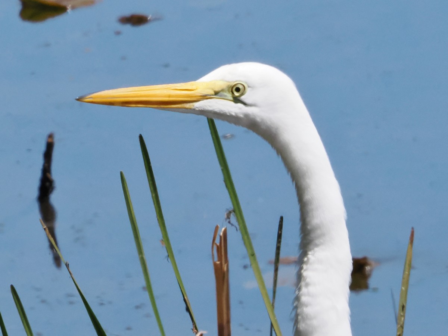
Planning a pinch grasp on the green grass blade near (164, 227): how wide is it in meters? Answer in a sentence.
Answer: The real-world width of the green grass blade near (164, 227) is close to 0.005 metres.
Checking: how far is the green grass blade near (164, 227) from my camera right now in meters? Answer in a sentence.
Answer: Measured from the camera, the green grass blade near (164, 227) is 0.869 metres away.
